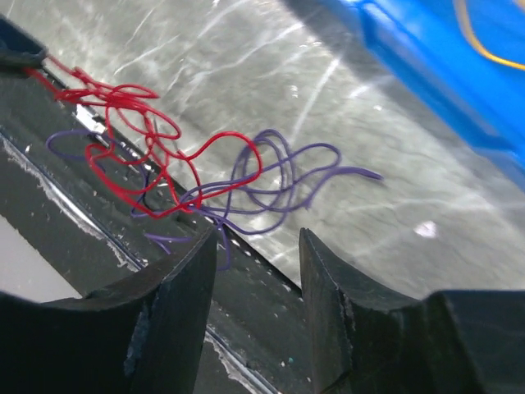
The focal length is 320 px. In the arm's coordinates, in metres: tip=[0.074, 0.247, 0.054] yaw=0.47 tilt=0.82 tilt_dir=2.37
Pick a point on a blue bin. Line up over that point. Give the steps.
Blue bin: pixel (414, 36)
Going straight down, the gripper lands at: (285, 219)
Offset right in the image ≈ 0.063 m
Offset up in the image ≈ 0.077 m
Image right, in the arm's axes = (cos(yaw), sin(yaw)) = (cos(0.47), sin(0.47)) = (0.892, 0.453)
Image up, in the arm's axes = (-sin(yaw), cos(yaw)) = (-0.453, 0.892)
Move = offset right × image right + offset up × image up = 0.063 × (0.892, 0.453) + 0.077 × (-0.453, 0.892) = (0.021, 0.097) m
New position = tip + move = (0.074, 0.247) + (0.021, 0.097) = (0.095, 0.344) m
Distance to move = √(0.021² + 0.097²) = 0.099 m
Already lined up (within 0.02 m)? 0.099 ≥ 0.02, so no
